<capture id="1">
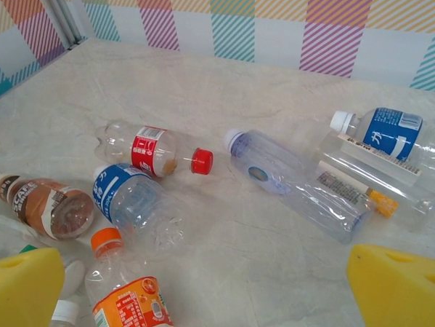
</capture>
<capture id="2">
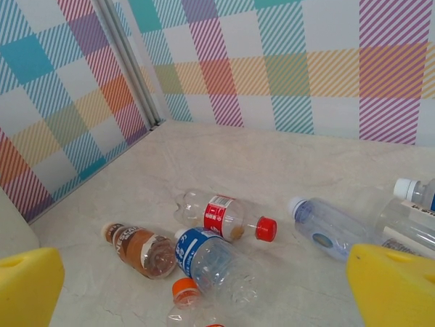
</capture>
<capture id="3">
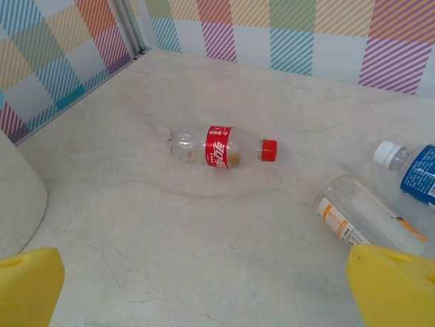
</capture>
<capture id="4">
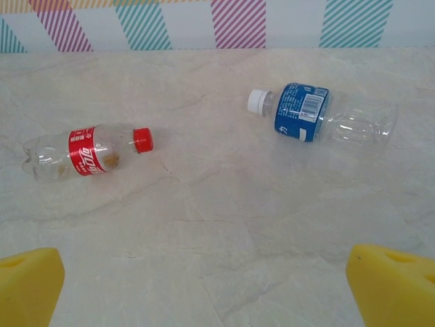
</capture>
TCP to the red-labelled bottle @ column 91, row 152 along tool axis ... 233 millimeters
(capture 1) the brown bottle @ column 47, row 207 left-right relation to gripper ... left
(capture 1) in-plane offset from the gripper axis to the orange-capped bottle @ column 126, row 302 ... left 61 millimeters, then down 137 millimeters
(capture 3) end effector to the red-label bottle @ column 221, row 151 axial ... 283 millimeters
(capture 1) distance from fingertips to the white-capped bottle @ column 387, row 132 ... 305 millimeters
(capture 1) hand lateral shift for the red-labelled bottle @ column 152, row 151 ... left 59 millimeters
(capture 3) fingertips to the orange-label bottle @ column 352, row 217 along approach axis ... 168 millimeters
